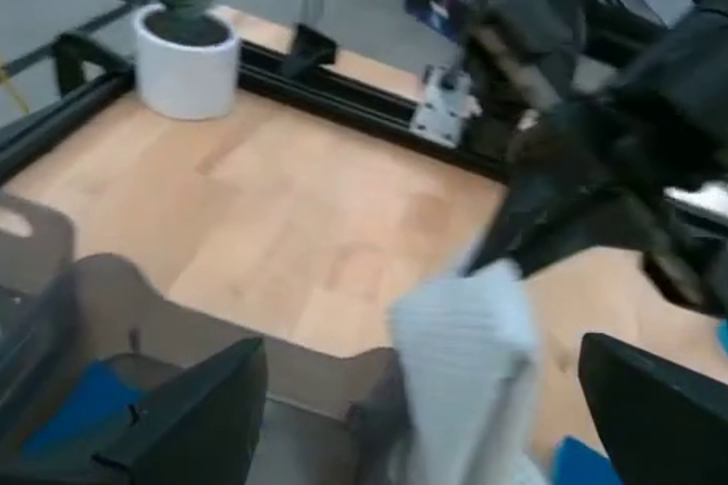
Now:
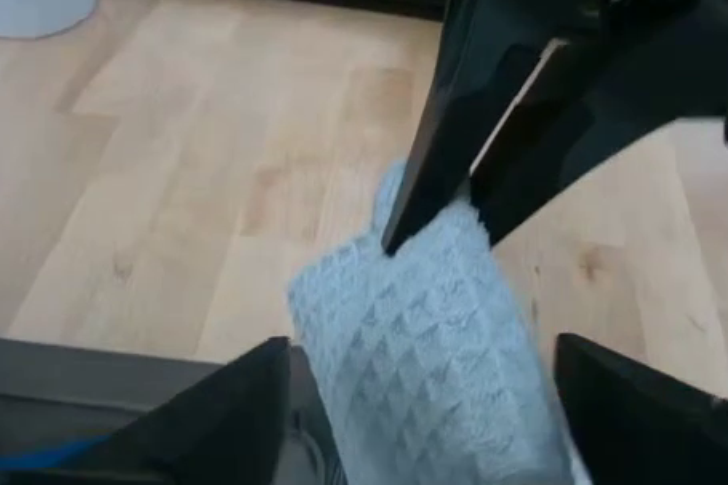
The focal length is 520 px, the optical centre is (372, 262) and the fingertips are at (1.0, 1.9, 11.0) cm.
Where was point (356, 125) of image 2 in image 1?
[408, 230]
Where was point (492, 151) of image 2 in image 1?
[518, 242]
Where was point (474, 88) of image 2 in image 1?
[521, 210]
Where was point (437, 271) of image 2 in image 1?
[492, 285]
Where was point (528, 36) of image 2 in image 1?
[552, 194]
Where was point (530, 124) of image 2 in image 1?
[537, 234]
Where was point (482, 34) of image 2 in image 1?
[532, 188]
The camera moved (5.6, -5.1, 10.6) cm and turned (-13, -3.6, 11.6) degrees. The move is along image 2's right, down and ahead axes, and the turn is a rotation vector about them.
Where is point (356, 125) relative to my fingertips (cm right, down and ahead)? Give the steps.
Match in image 1: (408, 230)
Lens distortion: small
Corrected for the turn = (408, 230) rotated by (13, 3.6, -11.6) degrees = (423, 97)
Parallax in x = 423 - 356 = 67 px
Pixels from centre = 423 - 372 = 51 px
Depth = (focal length * move right - pixels from centre * move ahead) / parallax = (520 * 5.6 - 51 * 10.6) / 67 = (2912 - 540.6) / 67 = 2371.4 / 67 = 35.4 cm
Right of the camera = (x - centre x) * depth / focal length = (356 - 372) * 35.4 / 520 = -1.1 cm
Down from the camera = (y - centre y) * depth / focal length = (125 - 262) * 35.4 / 520 = -9.3 cm
Offset = (right, down, depth) - fingertips = (-1.1, -9.3, 35.4) - (1.0, 1.9, 11.0) = (-2.1, -11.2, 24.4) cm
If I closed now, would that point be between the fingertips? no
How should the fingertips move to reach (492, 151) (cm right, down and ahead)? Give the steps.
Match in image 1: (518, 242)
Lens distortion: small
Corrected for the turn = (518, 242) rotated by (13, 3.6, -11.6) degrees = (541, 85)
Parallax in y = 85 - 151 = -66 px
Pixels from centre = 85 - 262 = -177 px
Depth = (focal length * move down - pixels from centre * move ahead) / parallax = (520 * (-5.1) - (-177) * 10.6) / (-66) = (-2652 - (-1876.2)) / (-66) = -775.8 / (-66) = 11.8 cm
Right of the camera = (x - centre x) * depth / focal length = (492 - 372) * 11.8 / 520 = 2.7 cm
Down from the camera = (y - centre y) * depth / focal length = (151 - 262) * 11.8 / 520 = -2.5 cm
Offset = (right, down, depth) - fingertips = (2.7, -2.5, 11.8) - (1.0, 1.9, 11.0) = (1.7, -4.4, 0.8) cm
If I closed now, would that point be between the fingertips? no
